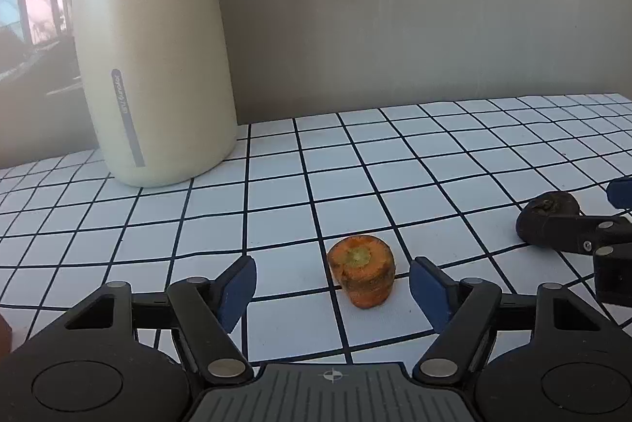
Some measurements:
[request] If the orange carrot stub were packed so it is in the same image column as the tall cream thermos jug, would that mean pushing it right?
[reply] no
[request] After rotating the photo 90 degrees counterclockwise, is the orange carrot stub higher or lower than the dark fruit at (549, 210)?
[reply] lower
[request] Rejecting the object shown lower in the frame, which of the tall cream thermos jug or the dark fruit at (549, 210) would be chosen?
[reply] the tall cream thermos jug
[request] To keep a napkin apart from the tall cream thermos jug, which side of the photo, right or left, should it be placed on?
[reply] right
